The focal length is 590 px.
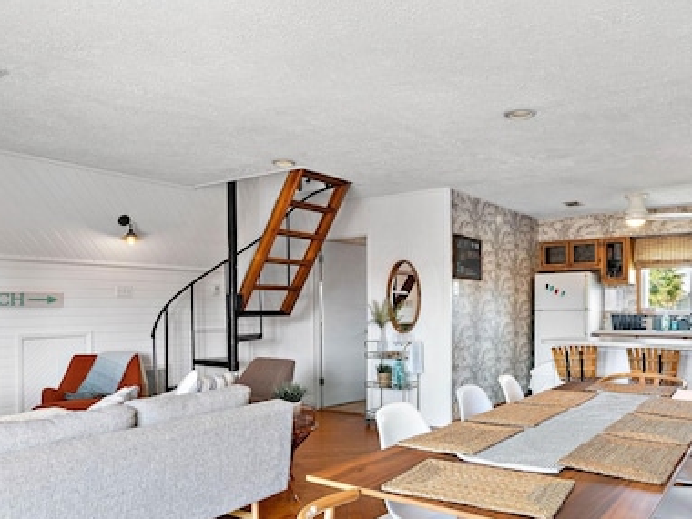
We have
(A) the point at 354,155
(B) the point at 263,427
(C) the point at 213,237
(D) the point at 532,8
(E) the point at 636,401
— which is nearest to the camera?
(D) the point at 532,8

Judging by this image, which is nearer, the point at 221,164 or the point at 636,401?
the point at 636,401

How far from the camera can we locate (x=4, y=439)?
2.58 m

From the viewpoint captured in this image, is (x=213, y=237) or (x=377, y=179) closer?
(x=377, y=179)

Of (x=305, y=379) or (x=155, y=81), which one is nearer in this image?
(x=155, y=81)

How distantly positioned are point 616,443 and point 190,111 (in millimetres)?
3027

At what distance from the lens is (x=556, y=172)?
4983mm

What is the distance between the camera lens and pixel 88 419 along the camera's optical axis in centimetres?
287

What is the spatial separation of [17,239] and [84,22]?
147 inches

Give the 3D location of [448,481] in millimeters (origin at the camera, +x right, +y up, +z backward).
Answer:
(315, -677, -1726)

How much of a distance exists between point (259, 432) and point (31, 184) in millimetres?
3394

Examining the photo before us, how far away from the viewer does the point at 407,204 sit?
614 centimetres

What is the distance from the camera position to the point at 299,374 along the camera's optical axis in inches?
279

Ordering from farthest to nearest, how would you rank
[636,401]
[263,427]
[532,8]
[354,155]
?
[354,155], [263,427], [636,401], [532,8]

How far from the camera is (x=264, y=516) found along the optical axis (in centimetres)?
354

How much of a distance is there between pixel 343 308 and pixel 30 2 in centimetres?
533

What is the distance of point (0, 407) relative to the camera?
18.8 feet

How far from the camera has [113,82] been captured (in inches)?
132

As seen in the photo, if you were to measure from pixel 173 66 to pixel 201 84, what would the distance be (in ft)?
0.78

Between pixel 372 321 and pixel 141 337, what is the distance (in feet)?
8.31

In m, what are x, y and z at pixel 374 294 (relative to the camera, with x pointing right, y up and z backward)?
(0.33, -0.38, -6.37)

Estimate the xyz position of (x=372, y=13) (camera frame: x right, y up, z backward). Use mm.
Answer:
(118, 978, -2425)

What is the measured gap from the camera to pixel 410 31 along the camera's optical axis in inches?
101
